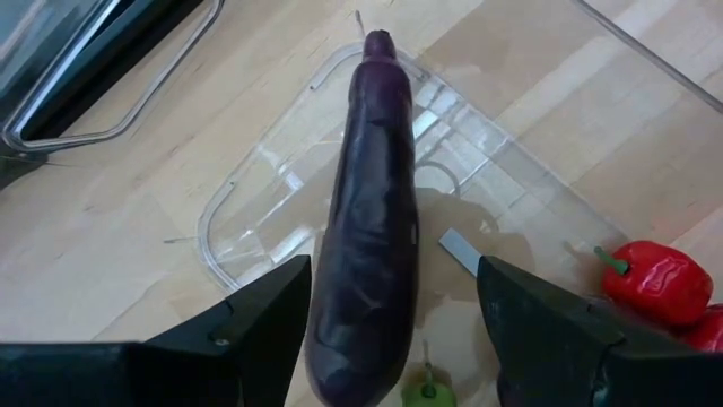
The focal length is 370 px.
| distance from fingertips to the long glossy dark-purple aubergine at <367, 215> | 22 millimeters |
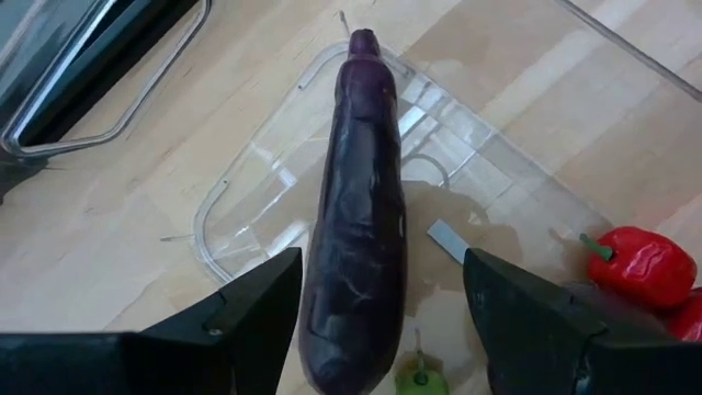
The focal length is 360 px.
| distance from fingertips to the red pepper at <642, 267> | 107 millimeters |
